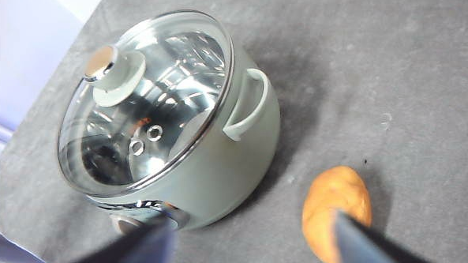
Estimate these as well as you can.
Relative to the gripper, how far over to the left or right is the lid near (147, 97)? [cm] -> Left: 14.2 centimetres.
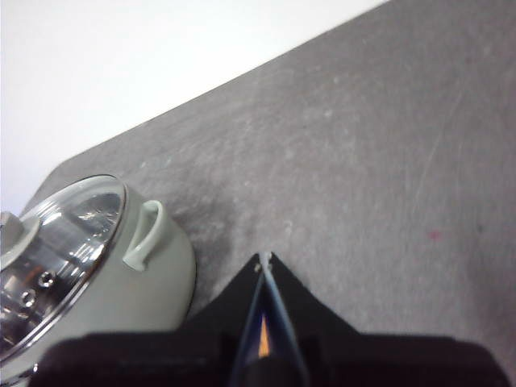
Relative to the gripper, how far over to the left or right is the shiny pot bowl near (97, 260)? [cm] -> Left: 14.8 centimetres.
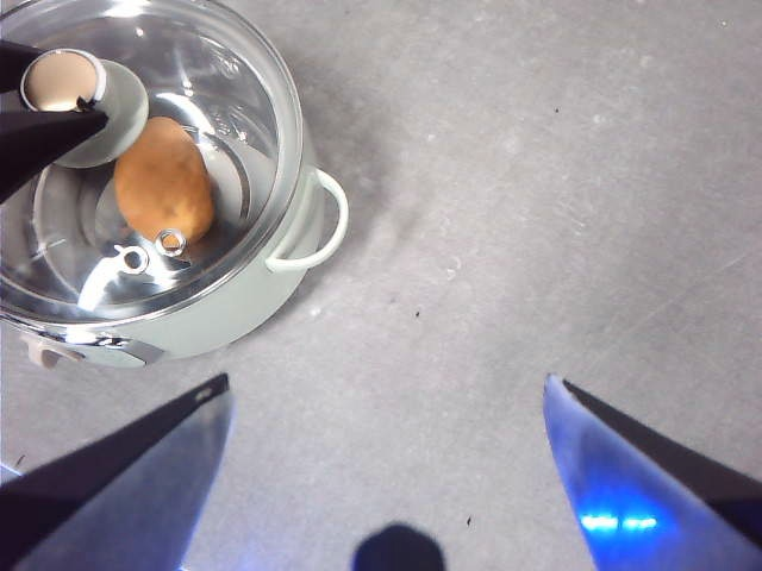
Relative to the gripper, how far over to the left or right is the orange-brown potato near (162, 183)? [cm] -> Left: 15.3 centimetres.
